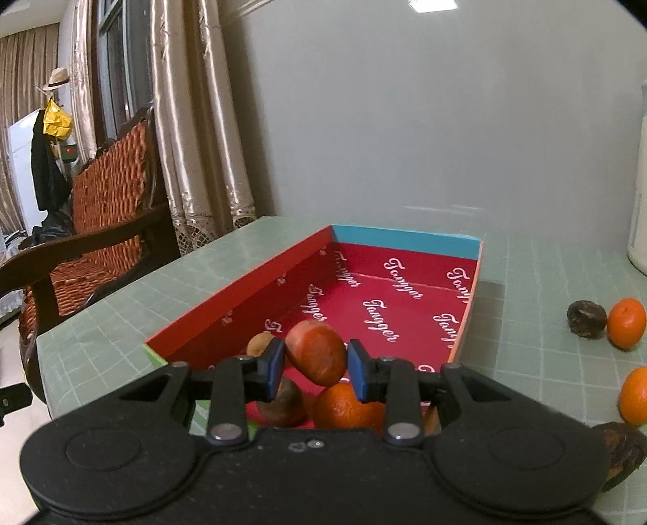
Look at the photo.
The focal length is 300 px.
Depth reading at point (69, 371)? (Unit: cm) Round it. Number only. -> 22
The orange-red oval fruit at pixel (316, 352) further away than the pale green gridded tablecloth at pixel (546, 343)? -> nope
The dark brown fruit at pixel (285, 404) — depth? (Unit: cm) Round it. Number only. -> 16
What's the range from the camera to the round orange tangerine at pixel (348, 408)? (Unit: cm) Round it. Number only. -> 12
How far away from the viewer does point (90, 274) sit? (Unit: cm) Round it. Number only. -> 101
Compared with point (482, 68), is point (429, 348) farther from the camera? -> nope
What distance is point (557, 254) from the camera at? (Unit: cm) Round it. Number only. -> 31
